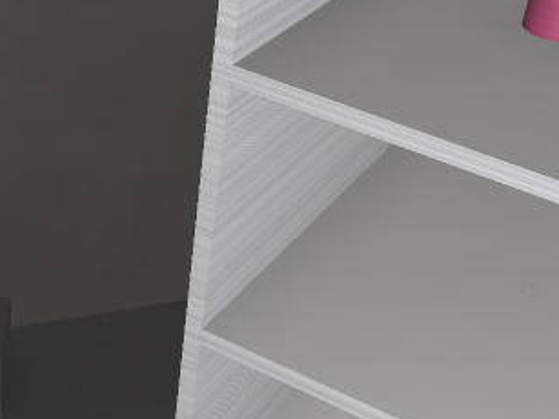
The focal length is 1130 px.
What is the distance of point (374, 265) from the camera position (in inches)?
23.96

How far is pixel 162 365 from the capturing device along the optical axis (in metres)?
0.74

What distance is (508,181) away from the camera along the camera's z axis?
0.43m

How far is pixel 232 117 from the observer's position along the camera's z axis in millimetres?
487

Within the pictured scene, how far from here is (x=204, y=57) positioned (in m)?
0.89

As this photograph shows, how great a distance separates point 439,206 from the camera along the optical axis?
66.8 cm

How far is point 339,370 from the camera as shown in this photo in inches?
20.93

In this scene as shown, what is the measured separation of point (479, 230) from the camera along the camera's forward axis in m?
0.65

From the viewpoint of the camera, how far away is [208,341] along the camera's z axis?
54.6 centimetres
